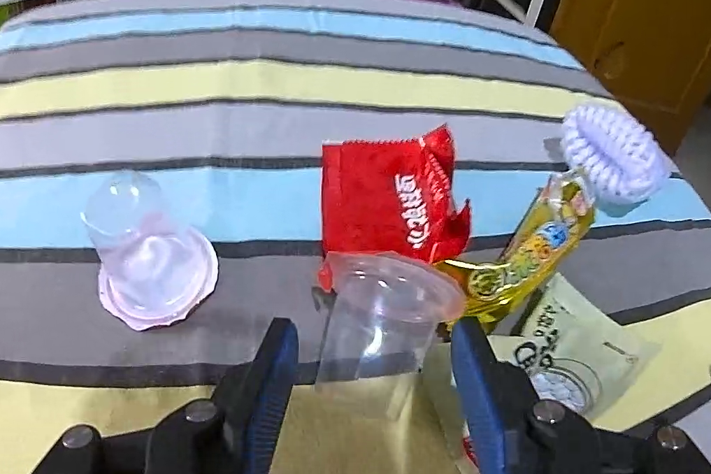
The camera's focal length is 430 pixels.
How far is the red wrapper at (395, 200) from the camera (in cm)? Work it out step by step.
Actual span ≈ 5.5 cm
Edges: (322, 213), (451, 191)
Span in pixels = √((451 − 322)² + (213 − 191)²) = 131 px
Distance from the camera = focal length × actual span / span in pixels = 430 × 5.5 / 131 = 18.1 cm
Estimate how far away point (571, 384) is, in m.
0.13
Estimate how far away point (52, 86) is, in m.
0.21
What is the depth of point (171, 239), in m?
0.15
